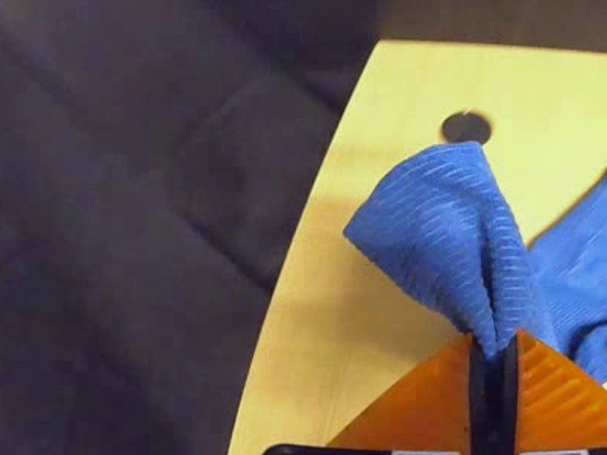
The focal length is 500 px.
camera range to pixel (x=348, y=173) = 51.7 cm
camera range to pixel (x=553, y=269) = 36.6 cm
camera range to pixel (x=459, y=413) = 10.0 cm
